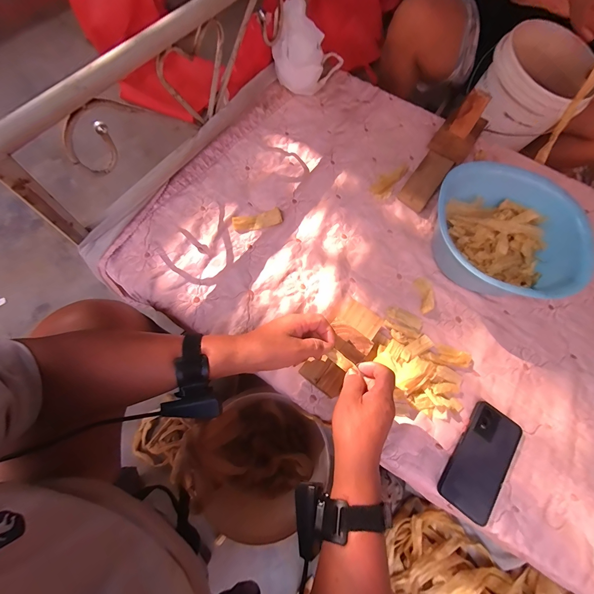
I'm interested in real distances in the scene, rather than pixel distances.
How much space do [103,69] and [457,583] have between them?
1.164 meters

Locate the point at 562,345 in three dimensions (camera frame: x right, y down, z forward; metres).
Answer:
(0.496, 0.090, 0.541)

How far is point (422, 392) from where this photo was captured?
485mm

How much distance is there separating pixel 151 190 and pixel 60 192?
2.597 ft

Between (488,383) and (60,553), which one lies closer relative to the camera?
(60,553)

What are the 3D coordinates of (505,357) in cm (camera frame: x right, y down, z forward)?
(37.8, 11.0, 52.6)

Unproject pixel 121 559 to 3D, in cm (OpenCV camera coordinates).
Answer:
(-14.4, 21.6, 23.8)

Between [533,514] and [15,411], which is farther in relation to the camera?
[533,514]

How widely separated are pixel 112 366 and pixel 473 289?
1.995ft

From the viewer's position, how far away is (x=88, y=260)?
555 mm

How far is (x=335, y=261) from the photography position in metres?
0.568

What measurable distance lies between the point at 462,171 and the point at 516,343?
33.5cm

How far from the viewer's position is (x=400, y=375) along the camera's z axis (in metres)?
0.484

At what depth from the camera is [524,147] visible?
84.5cm

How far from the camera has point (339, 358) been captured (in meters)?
0.413

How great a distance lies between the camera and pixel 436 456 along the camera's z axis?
461 millimetres

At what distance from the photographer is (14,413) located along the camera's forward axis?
255 mm

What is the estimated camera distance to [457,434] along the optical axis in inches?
18.59

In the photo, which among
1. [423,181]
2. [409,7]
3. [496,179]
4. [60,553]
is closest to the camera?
[60,553]

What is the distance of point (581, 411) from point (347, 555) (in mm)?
495

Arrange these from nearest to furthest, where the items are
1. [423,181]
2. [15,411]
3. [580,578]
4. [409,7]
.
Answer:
[15,411], [580,578], [423,181], [409,7]

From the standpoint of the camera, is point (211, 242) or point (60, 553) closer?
point (60, 553)

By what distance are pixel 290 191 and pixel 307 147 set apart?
136mm
